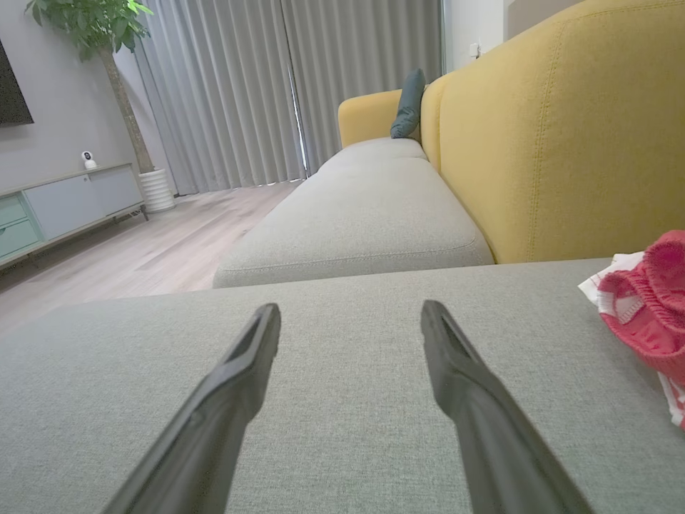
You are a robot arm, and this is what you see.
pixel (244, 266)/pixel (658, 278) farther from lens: Pixel (244, 266)
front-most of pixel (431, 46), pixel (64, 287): Pixel (64, 287)
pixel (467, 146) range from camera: 92 cm
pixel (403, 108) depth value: 235 cm
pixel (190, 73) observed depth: 367 cm
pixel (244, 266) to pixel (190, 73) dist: 376 cm
